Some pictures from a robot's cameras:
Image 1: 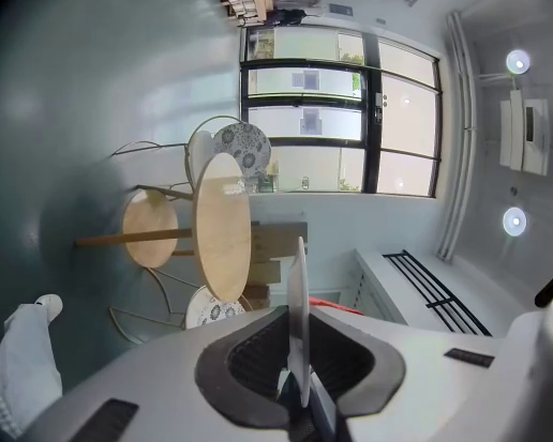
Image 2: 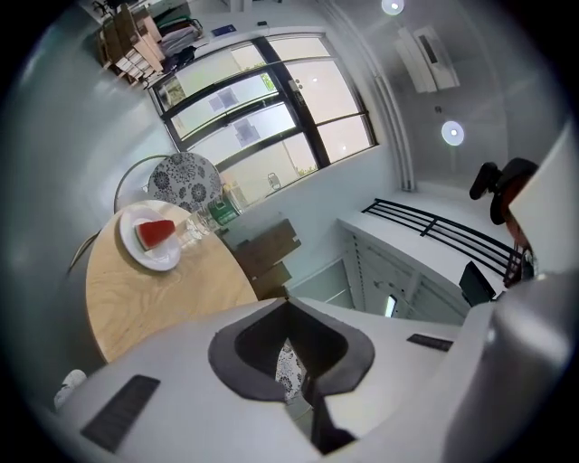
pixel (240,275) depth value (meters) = 0.55
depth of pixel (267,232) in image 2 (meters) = 2.43
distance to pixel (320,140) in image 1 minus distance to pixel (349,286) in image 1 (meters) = -0.55
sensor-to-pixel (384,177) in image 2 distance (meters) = 2.88
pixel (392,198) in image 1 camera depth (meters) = 2.62
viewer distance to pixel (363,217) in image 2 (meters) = 2.58
